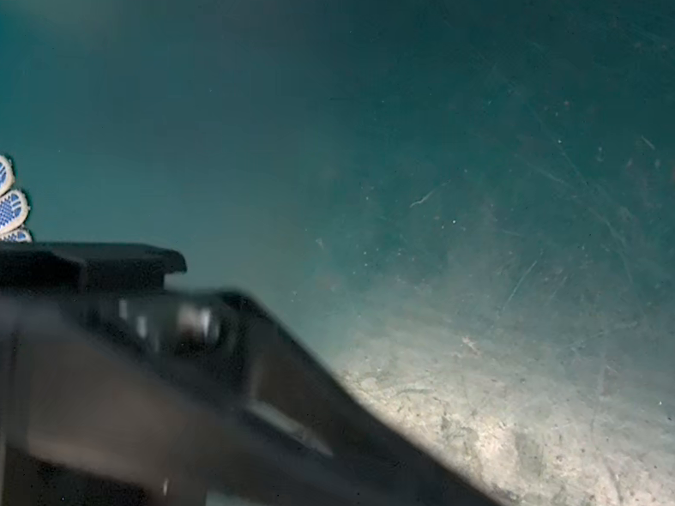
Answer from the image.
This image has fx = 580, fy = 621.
(1) Need depth of the point at (100, 165) from the camera. [centimetres]
Solution: ~43.6cm
(2) Is it the point at (356, 9) or the point at (653, 233) that's farther from the camera?
Solution: the point at (356, 9)
(3) Roughly how far is the point at (601, 358) from the point at (178, 202) in the actual scene (centimetres)?
Solution: ~27.2cm
